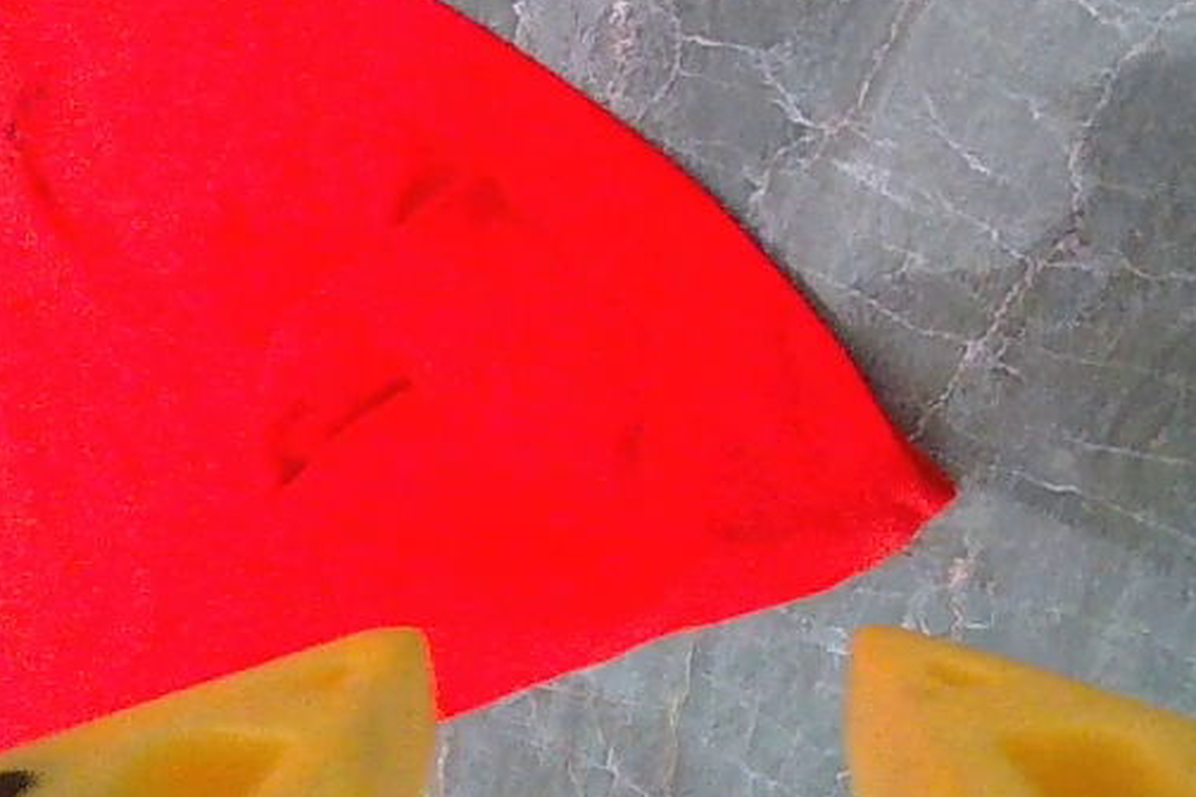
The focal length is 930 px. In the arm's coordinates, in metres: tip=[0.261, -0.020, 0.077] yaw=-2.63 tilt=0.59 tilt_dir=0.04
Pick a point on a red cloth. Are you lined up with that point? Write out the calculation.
Red cloth: pixel (296, 327)
Where the gripper would land: (835, 484)
Error right in the picture: about -0.109 m
Error up in the picture: about 0.016 m
Picture right, in the arm's axes = (cos(yaw), sin(yaw)) = (cos(-2.63), sin(-2.63)) = (-0.872, -0.490)
Picture up, in the arm's axes = (-sin(yaw), cos(yaw)) = (0.490, -0.872)
Move = error right * picture right + error up * picture up = -0.109 * (-0.872, -0.490) + 0.016 * (0.490, -0.872) = (0.103, 0.039) m
Target = tip + move = (0.261, -0.020) + (0.103, 0.039) = (0.364, 0.019) m
Length of the move = sqrt(0.103^2 + 0.039^2) = 0.110 m
Lined up (within 0.02 m)? 0.110 >= 0.02, so no
